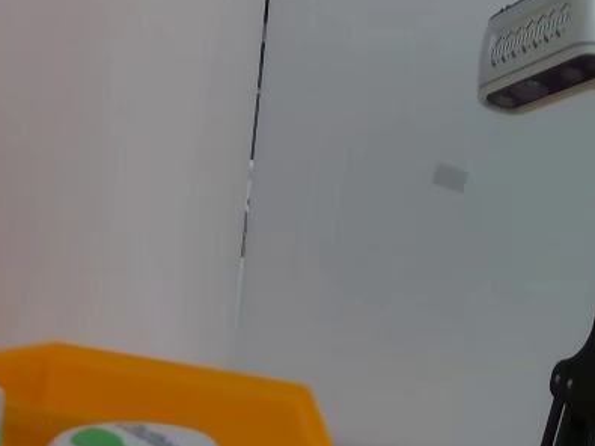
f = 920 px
What distance separates the point at (386, 134) from the camera? 0.84 m
What distance separates the point at (183, 112) from the camera? 0.77 m
What distance separates the point at (446, 32) from the camera? 0.82 m
What distance separates the point at (56, 146) from the camera? 0.64 m
What distance separates the point at (312, 225) from the camera? 0.86 m
